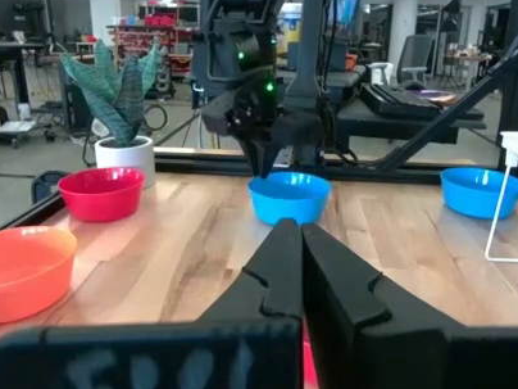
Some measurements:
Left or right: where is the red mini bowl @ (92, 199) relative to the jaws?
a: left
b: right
a: left

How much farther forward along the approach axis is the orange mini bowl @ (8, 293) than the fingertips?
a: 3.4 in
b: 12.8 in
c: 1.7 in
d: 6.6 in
d: 6.6 in

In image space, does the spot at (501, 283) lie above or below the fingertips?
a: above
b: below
b: below

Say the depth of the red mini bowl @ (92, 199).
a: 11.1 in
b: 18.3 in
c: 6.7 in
b: 18.3 in

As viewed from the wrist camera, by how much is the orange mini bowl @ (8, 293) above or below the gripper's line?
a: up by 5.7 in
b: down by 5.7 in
b: down by 5.7 in

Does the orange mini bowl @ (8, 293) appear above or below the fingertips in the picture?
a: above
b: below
b: below

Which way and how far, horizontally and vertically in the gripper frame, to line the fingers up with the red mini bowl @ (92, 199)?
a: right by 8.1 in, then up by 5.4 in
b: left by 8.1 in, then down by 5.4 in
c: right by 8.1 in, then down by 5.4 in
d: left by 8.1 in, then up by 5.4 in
b: left by 8.1 in, then down by 5.4 in

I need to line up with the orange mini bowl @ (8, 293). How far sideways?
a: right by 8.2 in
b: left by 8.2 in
b: left by 8.2 in

